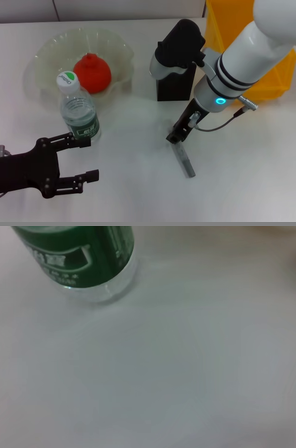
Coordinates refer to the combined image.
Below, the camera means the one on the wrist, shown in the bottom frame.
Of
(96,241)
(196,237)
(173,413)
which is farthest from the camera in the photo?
(196,237)

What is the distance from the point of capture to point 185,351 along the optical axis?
0.22 m

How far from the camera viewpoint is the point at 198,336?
0.22 m

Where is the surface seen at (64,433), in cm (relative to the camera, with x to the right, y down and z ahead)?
(-4.7, 5.5, 20.8)

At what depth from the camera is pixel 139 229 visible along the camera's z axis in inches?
9.86

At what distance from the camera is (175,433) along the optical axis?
0.666 feet

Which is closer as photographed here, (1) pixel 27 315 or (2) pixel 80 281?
(2) pixel 80 281

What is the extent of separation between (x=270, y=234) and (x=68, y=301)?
138mm

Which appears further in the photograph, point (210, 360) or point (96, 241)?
point (210, 360)

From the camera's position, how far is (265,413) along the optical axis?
7.97 inches

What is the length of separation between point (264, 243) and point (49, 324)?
14.7cm

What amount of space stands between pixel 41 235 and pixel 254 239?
5.52 inches

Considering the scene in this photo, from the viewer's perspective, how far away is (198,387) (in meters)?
0.21

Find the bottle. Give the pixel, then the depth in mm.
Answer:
(79, 250), 176 mm

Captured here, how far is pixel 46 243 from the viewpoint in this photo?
6.63 inches

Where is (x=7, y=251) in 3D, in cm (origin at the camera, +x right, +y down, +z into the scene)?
(-9.5, -5.8, 25.3)

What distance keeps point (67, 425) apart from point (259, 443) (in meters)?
0.11

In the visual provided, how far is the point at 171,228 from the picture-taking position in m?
0.25
